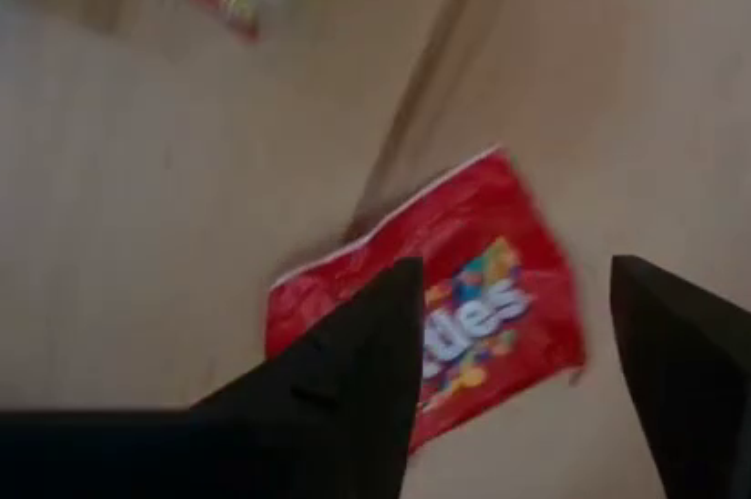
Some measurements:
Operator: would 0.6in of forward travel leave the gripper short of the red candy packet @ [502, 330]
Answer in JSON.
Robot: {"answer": true}
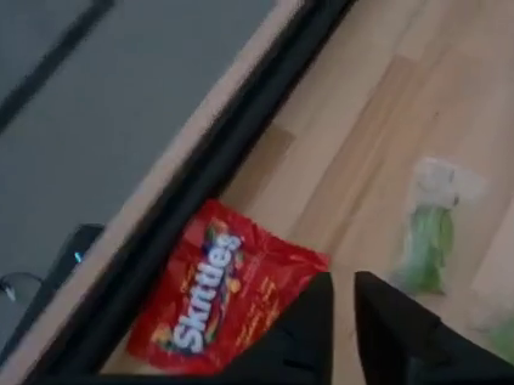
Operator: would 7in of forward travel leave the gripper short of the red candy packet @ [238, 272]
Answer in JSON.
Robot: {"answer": false}
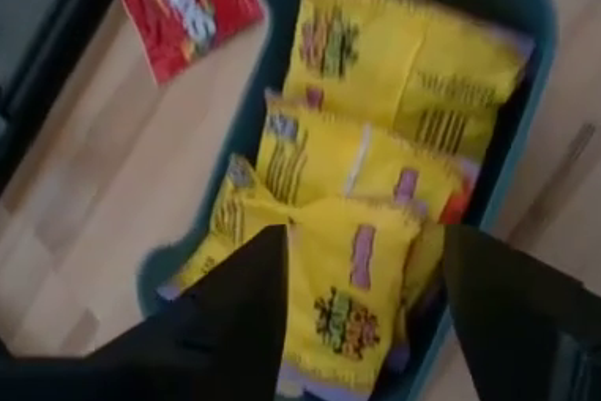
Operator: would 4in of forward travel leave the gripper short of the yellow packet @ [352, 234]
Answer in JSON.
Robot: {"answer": false}
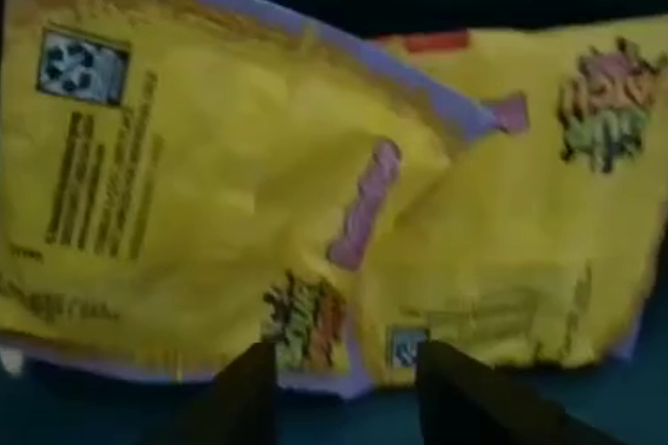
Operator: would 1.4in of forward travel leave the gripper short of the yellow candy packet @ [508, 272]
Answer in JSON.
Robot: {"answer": false}
